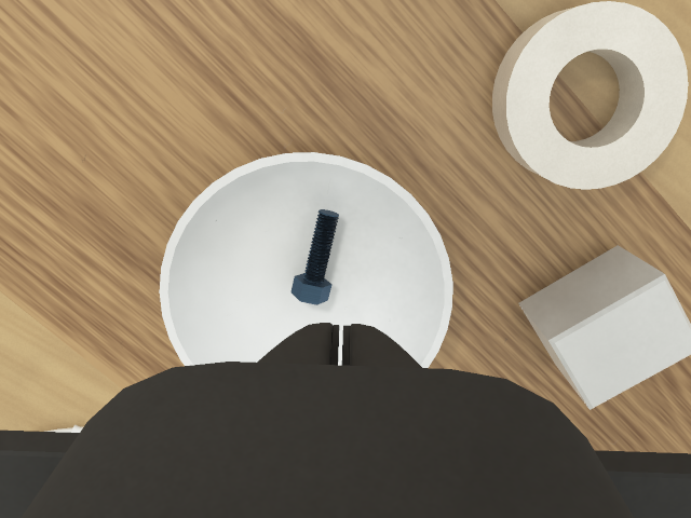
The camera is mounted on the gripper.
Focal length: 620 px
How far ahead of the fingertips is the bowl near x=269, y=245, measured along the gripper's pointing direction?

8.7 cm.

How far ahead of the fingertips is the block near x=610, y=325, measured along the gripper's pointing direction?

5.5 cm.

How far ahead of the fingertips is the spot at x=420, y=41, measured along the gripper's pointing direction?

9.6 cm.

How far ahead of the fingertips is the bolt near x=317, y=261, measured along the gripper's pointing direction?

7.7 cm.

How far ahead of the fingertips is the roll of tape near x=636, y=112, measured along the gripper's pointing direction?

8.0 cm.

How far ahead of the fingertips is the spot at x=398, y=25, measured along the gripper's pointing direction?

9.6 cm.

